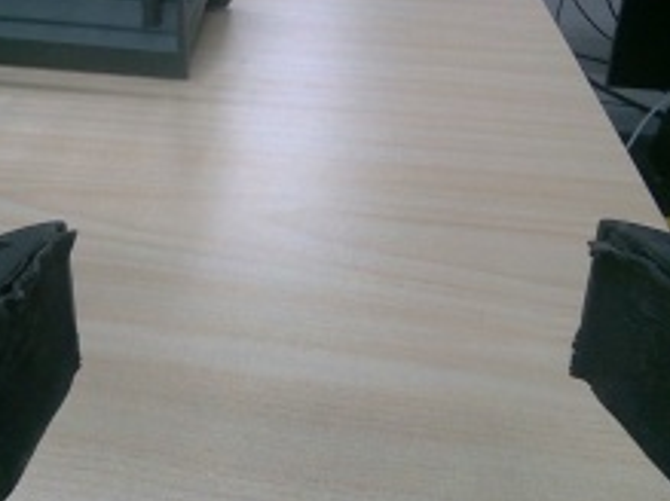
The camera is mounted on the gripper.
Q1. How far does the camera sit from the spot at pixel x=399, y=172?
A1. Roughly 24.0cm.

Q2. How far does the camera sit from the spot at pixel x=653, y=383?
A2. Roughly 8.8cm.

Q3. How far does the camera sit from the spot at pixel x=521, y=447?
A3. Roughly 15.7cm.

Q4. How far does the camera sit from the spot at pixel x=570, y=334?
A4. Roughly 18.6cm.

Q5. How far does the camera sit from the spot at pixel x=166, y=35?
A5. Roughly 28.1cm.

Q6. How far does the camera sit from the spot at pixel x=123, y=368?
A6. Roughly 16.3cm.

